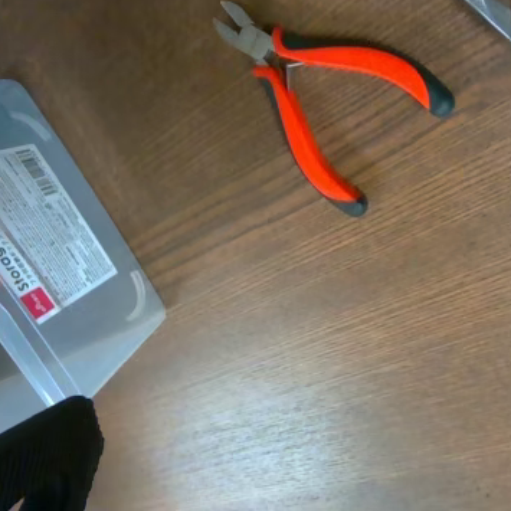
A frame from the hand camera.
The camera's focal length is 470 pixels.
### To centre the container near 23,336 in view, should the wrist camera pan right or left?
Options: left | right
left

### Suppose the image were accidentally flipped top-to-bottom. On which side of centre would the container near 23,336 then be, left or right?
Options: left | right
left

